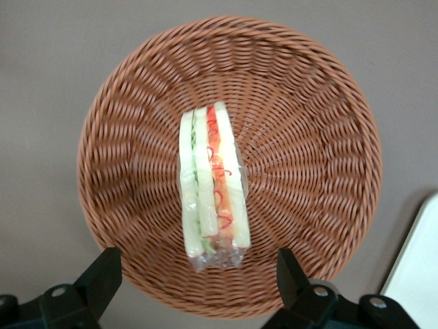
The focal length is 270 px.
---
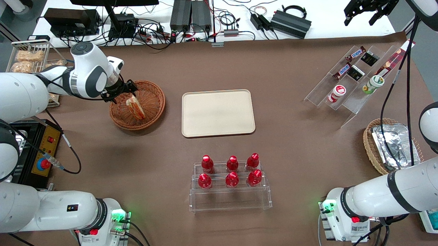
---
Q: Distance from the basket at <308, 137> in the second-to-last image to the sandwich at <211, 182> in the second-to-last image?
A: 5.5in
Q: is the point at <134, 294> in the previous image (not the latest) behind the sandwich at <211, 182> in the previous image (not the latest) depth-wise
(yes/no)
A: yes
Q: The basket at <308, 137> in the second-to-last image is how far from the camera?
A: 11.5in
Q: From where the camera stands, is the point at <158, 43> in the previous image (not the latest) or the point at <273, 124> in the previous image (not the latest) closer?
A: the point at <158, 43> in the previous image (not the latest)
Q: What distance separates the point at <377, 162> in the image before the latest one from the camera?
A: 9.9in
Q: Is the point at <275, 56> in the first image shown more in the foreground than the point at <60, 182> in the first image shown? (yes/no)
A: yes
